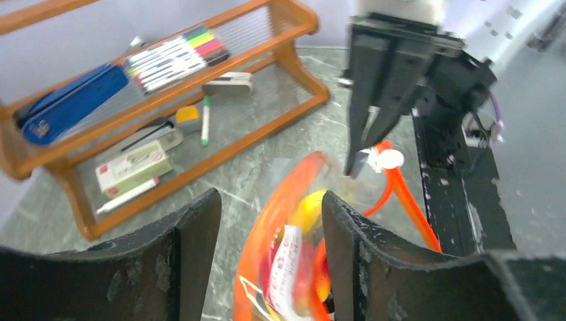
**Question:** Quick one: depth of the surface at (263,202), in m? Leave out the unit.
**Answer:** 0.482

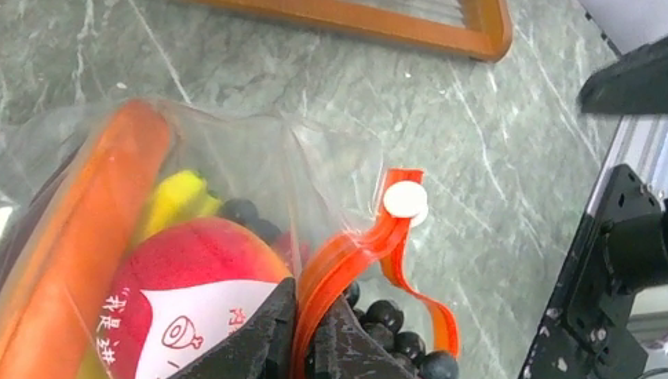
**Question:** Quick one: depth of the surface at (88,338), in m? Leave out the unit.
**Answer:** 0.205

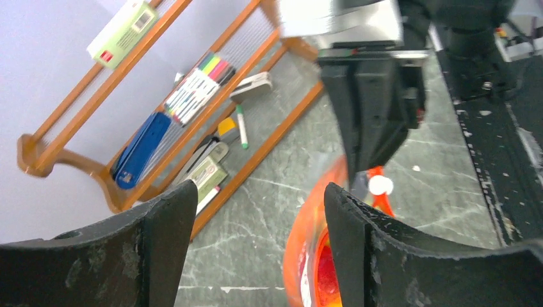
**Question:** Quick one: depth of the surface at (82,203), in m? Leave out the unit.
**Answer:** 0.586

